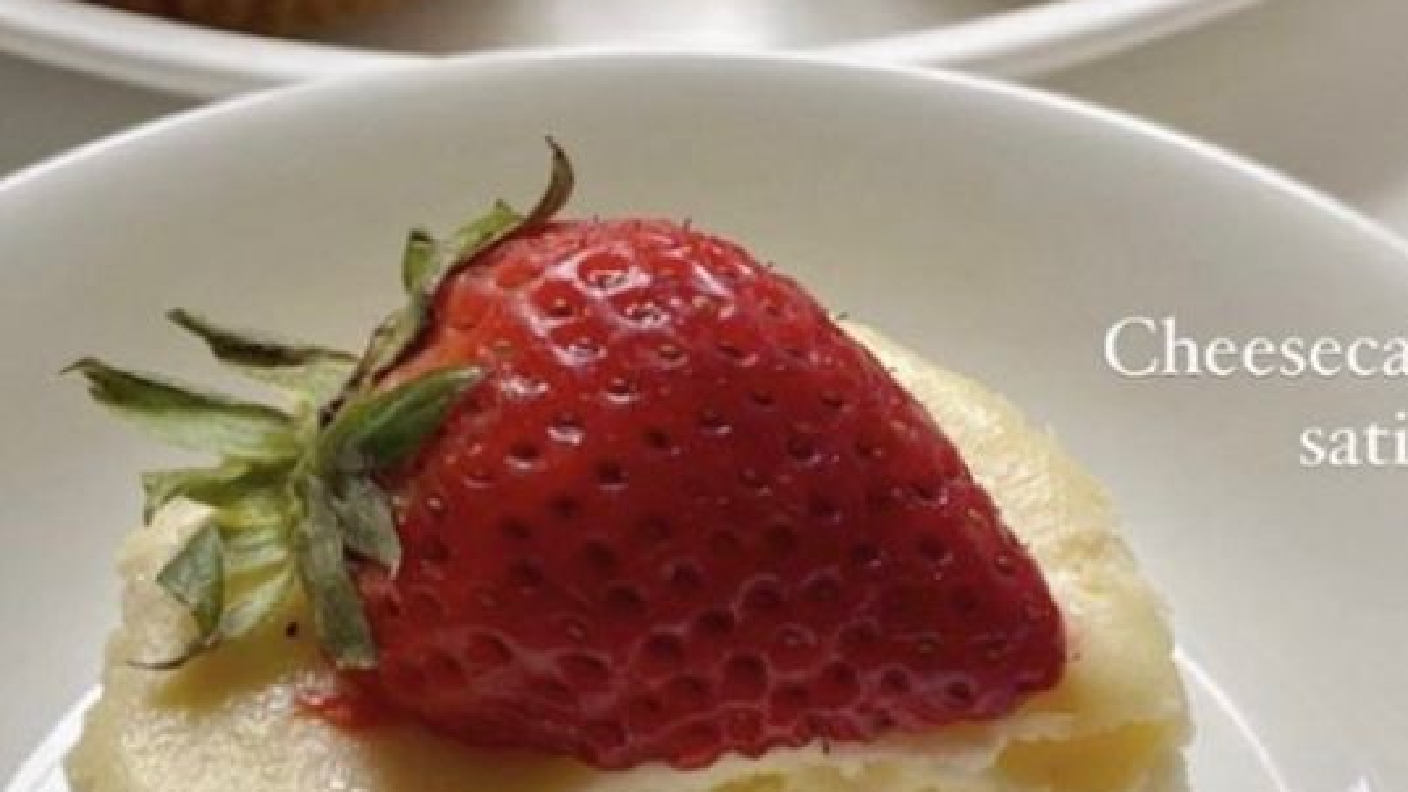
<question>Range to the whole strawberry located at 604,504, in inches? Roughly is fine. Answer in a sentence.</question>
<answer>The range from the camera to the whole strawberry located at 604,504 is 10 inches.</answer>
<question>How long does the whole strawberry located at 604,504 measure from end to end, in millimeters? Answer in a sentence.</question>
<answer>Physically, the whole strawberry located at 604,504 is about 56 millimeters in length.</answer>
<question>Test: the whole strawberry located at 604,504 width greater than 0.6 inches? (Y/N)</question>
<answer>Y</answer>
